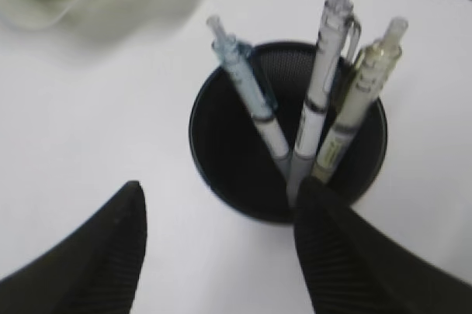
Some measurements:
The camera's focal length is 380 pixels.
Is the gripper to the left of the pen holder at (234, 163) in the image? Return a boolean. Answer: True
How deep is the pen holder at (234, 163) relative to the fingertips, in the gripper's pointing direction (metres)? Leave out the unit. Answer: 0.107
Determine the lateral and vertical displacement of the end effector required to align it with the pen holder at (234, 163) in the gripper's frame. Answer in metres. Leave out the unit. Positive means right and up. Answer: 0.010, -0.045
